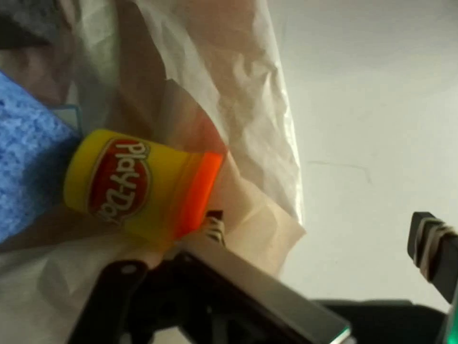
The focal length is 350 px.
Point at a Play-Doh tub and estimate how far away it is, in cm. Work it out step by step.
Pixel: (121, 184)
Opposite edges: (123, 226), (153, 142)
Apparent size = √((153 − 123)² + (226 − 142)²) = 89 px
True size ≈ 3.6 cm
Distance = focal length × true size / apparent size = 350 × 3.6 / 89 = 14.2 cm
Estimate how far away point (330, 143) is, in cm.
19.8
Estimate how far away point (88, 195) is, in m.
0.136
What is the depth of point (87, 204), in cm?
13.7
